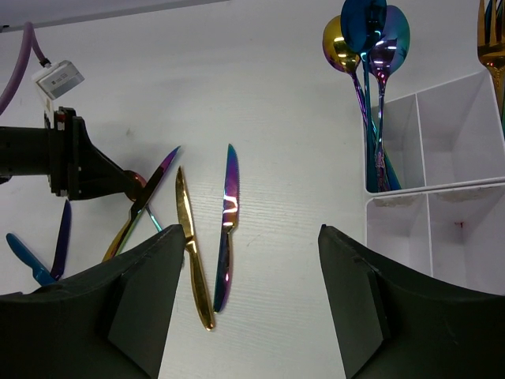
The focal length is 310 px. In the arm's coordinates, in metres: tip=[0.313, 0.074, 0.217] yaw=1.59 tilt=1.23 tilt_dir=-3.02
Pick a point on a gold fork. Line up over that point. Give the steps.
Gold fork: pixel (491, 53)
Spot straight below the gripper: (307, 274)
Offset right in the picture ≈ 0.166 m
Offset up in the picture ≈ 0.146 m
Picture right, in the arm's axes = (cos(yaw), sin(yaw)) = (cos(1.59), sin(1.59)) = (-0.019, 1.000)
Picture up, in the arm's axes = (-sin(yaw), cos(yaw)) = (-1.000, -0.019)
Move = offset right × picture right + offset up × picture up = 0.166 × (-0.019, 1.000) + 0.146 × (-1.000, -0.019) = (-0.149, 0.163) m
Goal = tip + move = (0.313, 0.074) + (-0.149, 0.163) = (0.164, 0.237) m
Length of the move = √((-0.149)² + 0.163²) = 0.221 m
Already lined up (within 0.02 m)? 0.221 ≥ 0.02, so no
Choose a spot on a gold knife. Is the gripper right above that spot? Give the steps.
Gold knife: pixel (199, 283)
Spot straight below the gripper: (307, 274)
Offset right in the picture ≈ -0.129 m
Offset up in the picture ≈ -0.008 m
Picture right, in the arm's axes = (cos(yaw), sin(yaw)) = (cos(1.59), sin(1.59)) = (-0.019, 1.000)
Picture up, in the arm's axes = (-sin(yaw), cos(yaw)) = (-1.000, -0.019)
Move = offset right × picture right + offset up × picture up = -0.129 × (-0.019, 1.000) + (-0.008) × (-1.000, -0.019) = (0.010, -0.129) m
Goal = tip + move = (0.313, 0.074) + (0.010, -0.129) = (0.323, -0.055) m
Length of the move = √(0.010² + (-0.129)²) = 0.129 m
Lined up (within 0.02 m)? 0.129 ≥ 0.02, so no
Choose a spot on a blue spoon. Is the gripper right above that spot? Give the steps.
Blue spoon: pixel (364, 16)
Spot straight below the gripper: (307, 274)
Offset right in the picture ≈ 0.079 m
Offset up in the picture ≈ 0.193 m
Picture right, in the arm's axes = (cos(yaw), sin(yaw)) = (cos(1.59), sin(1.59)) = (-0.019, 1.000)
Picture up, in the arm's axes = (-sin(yaw), cos(yaw)) = (-1.000, -0.019)
Move = offset right × picture right + offset up × picture up = 0.079 × (-0.019, 1.000) + 0.193 × (-1.000, -0.019) = (-0.195, 0.075) m
Goal = tip + move = (0.313, 0.074) + (-0.195, 0.075) = (0.118, 0.149) m
Length of the move = √((-0.195)² + 0.075²) = 0.209 m
Lined up (within 0.02 m)? 0.209 ≥ 0.02, so no
